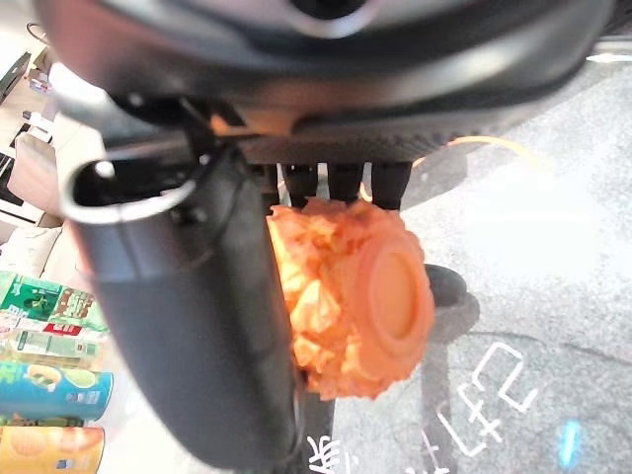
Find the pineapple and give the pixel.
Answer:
(367,297)

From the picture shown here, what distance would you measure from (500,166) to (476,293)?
3.34 inches

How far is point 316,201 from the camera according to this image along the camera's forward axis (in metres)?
0.121

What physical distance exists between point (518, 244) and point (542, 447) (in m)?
0.096

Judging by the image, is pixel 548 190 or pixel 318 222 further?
pixel 548 190

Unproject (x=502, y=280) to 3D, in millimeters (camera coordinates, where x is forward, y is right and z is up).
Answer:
(160, 101, -18)

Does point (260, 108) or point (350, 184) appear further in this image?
point (350, 184)

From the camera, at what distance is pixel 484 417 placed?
0.468 feet

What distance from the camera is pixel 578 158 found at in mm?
160

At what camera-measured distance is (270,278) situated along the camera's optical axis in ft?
0.223

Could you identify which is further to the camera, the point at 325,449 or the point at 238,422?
the point at 325,449

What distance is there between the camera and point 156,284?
53 millimetres

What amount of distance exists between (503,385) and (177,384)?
0.148 meters

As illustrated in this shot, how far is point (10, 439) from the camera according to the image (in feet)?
1.035

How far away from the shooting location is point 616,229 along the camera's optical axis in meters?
0.136

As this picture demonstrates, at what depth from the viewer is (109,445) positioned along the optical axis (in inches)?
14.46

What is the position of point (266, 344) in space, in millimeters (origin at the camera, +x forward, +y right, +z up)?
(69, -11, -23)

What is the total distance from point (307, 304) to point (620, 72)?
233 mm
